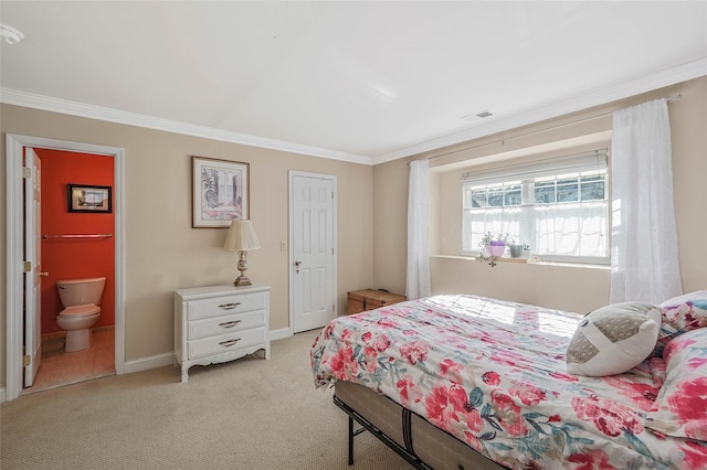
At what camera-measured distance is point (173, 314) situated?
3.36 meters

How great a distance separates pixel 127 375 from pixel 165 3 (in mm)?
3100

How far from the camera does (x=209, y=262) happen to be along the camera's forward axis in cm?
359

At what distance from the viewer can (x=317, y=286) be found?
4.45m

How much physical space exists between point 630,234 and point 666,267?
1.04ft

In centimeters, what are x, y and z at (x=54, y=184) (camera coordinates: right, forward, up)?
(-380, 412, 64)

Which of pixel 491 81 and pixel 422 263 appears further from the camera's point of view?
pixel 422 263

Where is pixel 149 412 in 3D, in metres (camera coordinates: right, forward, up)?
(-1.53, 2.43, -1.33)

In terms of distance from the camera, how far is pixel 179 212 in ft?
11.1

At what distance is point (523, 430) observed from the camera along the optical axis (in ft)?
3.76

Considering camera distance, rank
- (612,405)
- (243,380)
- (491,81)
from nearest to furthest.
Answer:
(612,405) → (491,81) → (243,380)

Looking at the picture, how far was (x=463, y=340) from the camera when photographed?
1753 millimetres

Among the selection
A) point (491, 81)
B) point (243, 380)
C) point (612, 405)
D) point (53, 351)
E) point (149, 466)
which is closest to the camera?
point (612, 405)

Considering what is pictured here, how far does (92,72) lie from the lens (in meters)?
2.29

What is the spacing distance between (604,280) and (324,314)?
3184mm

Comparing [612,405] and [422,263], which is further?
[422,263]

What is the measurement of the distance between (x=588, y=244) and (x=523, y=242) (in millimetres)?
609

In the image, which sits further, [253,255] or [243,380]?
[253,255]

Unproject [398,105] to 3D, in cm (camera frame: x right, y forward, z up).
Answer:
(40, 290, 116)

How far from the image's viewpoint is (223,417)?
7.75ft

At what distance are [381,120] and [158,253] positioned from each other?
2.63 metres

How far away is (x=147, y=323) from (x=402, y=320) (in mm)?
2628

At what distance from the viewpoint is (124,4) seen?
162 centimetres
